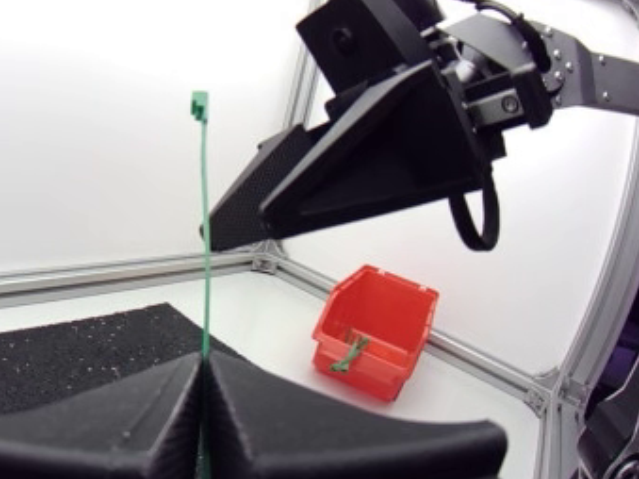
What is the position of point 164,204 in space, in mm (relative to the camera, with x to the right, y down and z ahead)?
(-273, -63, 723)

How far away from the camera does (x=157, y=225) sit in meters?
0.722

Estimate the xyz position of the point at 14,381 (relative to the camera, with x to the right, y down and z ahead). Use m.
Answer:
(-0.294, 0.146, 0.328)

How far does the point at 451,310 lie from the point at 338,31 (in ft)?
2.310

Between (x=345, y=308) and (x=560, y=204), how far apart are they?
1.438 feet

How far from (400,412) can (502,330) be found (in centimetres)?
31.5

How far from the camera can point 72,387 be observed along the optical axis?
361 millimetres

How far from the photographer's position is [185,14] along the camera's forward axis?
61.5 cm

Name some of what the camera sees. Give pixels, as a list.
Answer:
- green cable tie (206,297)

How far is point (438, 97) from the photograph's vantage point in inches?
5.96

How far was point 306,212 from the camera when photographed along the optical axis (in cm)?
14.5

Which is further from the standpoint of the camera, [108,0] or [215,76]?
[215,76]

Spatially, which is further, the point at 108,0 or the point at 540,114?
the point at 108,0

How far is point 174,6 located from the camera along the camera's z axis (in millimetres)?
591

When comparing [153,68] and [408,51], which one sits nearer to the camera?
[408,51]

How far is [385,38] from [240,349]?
501mm

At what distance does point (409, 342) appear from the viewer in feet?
2.410

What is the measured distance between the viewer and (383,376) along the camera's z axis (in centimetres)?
53.1
